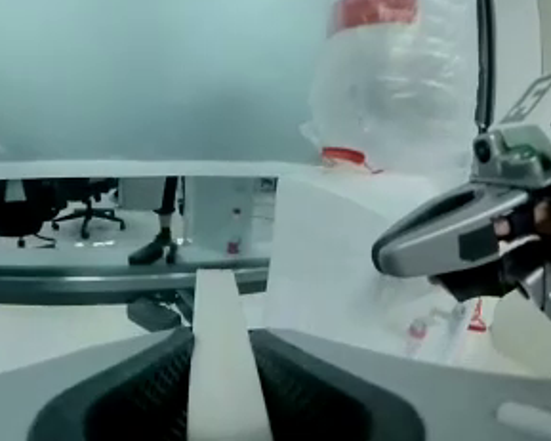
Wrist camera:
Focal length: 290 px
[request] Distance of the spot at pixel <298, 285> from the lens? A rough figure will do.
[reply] 0.51 metres
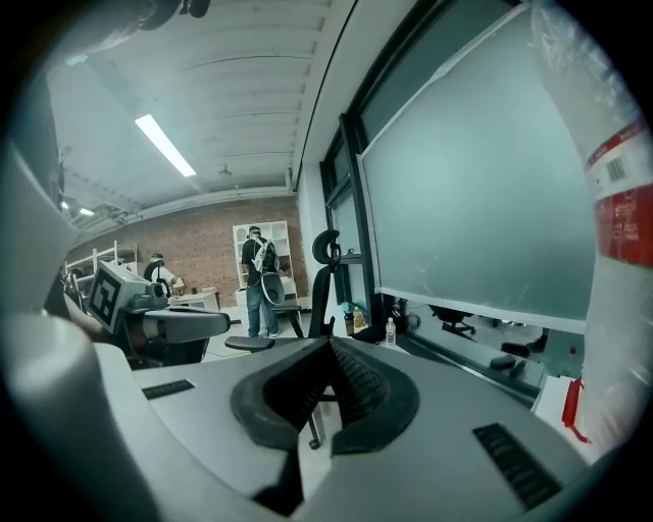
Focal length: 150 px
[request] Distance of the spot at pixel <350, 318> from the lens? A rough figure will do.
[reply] 1.32 metres
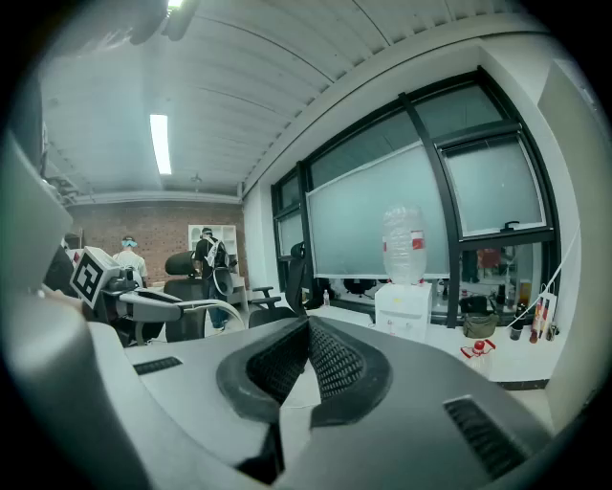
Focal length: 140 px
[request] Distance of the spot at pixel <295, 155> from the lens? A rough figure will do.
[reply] 2.01 metres
